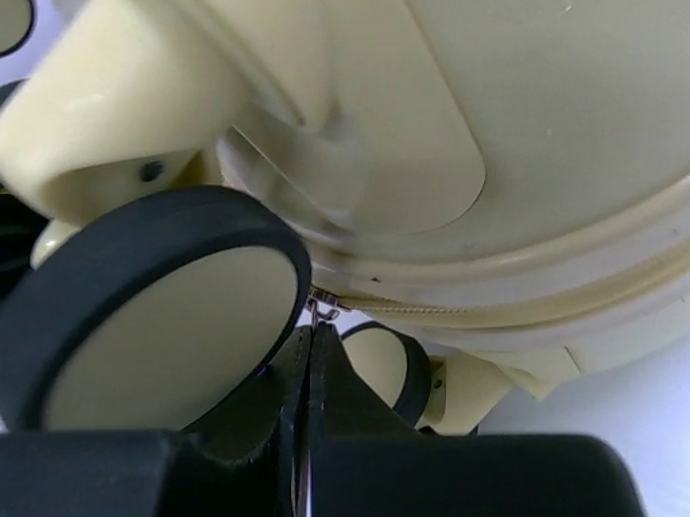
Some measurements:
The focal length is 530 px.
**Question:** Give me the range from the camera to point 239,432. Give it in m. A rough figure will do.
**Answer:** 0.08 m.

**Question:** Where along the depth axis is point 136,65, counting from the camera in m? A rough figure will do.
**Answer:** Somewhere near 0.08 m.

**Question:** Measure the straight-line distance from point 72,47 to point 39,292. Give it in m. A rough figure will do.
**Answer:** Roughly 0.04 m.

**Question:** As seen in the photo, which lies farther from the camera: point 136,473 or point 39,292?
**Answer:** Point 39,292, it's more distant.

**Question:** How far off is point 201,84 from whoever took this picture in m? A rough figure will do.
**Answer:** 0.09 m.

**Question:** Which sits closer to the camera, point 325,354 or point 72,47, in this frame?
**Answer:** Point 72,47, I think.

